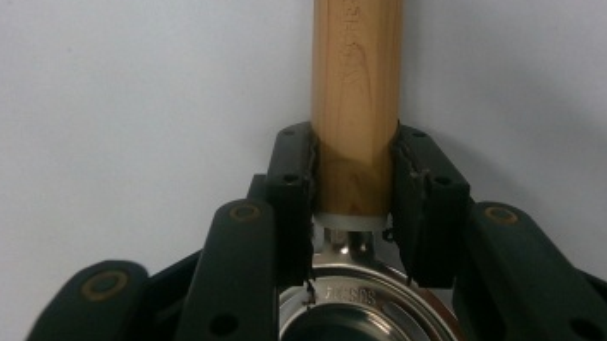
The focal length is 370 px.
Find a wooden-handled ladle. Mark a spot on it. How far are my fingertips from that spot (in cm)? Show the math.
Where the fingertips would meet: pixel (342, 160), depth ≈ 11.2 cm
Wooden-handled ladle: pixel (355, 62), depth ≈ 8.7 cm
Ahead = object depth − fingertip depth = 8.7 − 11.2 = -2.5 cm
Right of the fingertips ≈ 0.1 cm
Down from the fingertips ≈ -2.4 cm
Distance = √(ahead² + right² + down²) = √((-2.5)² + 0.1² + (-2.4)²) = 3.5 cm
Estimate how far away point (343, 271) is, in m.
0.088
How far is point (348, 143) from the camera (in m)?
0.089
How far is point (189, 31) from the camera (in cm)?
11.7
